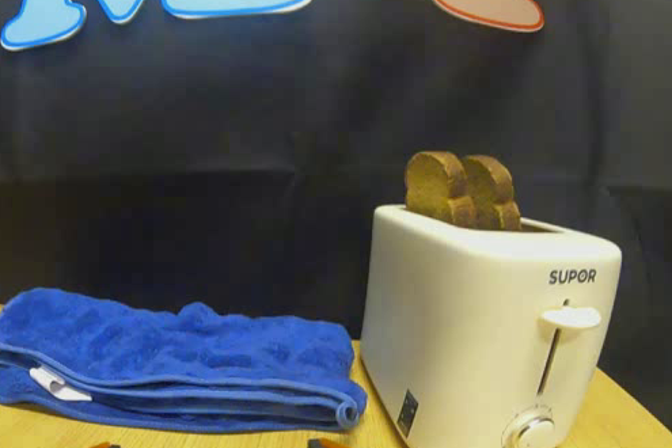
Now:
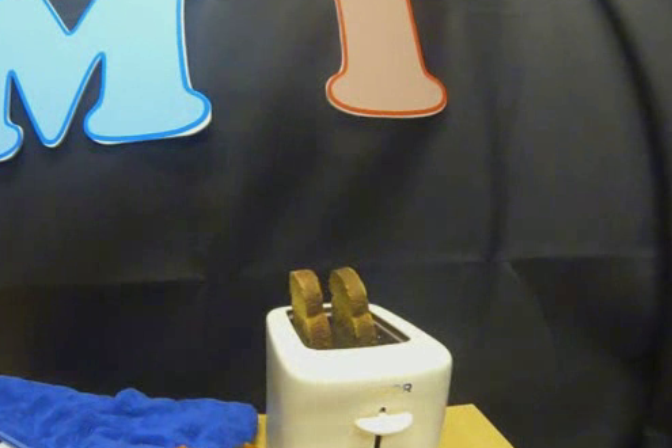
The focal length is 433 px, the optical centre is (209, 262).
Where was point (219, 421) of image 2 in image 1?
[310, 341]
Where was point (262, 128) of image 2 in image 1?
[362, 18]
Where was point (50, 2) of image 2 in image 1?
out of view
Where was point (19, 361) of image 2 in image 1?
[62, 276]
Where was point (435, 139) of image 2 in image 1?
[533, 56]
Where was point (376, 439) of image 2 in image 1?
[553, 341]
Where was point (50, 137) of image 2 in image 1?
[120, 13]
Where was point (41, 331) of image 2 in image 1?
[91, 237]
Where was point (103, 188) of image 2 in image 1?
[180, 66]
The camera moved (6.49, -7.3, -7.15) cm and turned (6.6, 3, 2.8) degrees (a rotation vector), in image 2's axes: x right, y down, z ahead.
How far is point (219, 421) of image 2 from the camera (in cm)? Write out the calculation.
Match in image 1: (310, 341)
Lens distortion: too large to triangulate
Depth ≈ 43.7 cm
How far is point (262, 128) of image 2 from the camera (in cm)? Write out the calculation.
Match in image 1: (362, 18)
Lens distortion: too large to triangulate
Depth ≈ 46.0 cm
